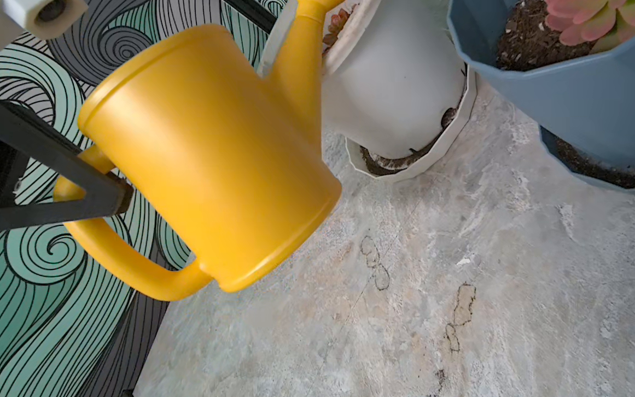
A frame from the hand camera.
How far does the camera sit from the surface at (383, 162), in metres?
0.355 m.
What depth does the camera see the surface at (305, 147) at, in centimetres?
22.3 cm.
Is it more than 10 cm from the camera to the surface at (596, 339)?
Yes.
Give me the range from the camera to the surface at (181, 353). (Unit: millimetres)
623 mm.
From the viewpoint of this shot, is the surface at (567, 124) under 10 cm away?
No.
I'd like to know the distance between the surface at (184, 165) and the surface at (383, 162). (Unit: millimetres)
205 mm.
